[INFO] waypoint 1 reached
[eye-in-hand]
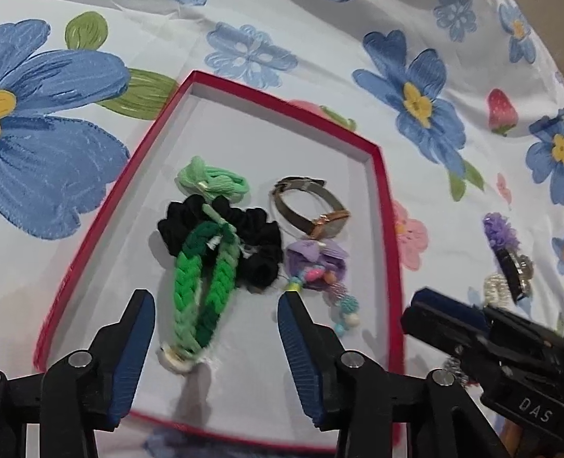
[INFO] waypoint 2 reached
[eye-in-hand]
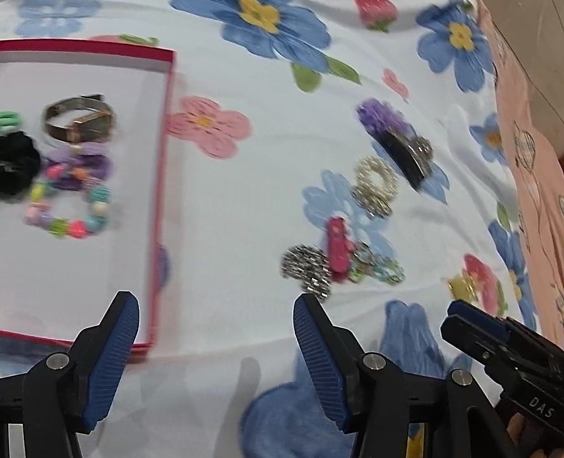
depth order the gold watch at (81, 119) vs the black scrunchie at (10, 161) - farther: The gold watch.
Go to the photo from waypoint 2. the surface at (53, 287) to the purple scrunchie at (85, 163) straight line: 9.0cm.
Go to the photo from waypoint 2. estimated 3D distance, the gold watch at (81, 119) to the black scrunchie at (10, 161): 6.3cm.
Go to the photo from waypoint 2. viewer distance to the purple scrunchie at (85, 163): 18.8cm.
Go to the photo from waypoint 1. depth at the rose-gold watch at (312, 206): 27.4cm.
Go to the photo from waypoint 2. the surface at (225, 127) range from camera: 28.6cm.
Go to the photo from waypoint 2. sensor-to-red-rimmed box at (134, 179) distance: 21.2cm.
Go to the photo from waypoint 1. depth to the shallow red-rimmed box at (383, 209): 28.9cm.
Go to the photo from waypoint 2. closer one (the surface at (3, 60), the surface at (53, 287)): The surface at (53, 287).
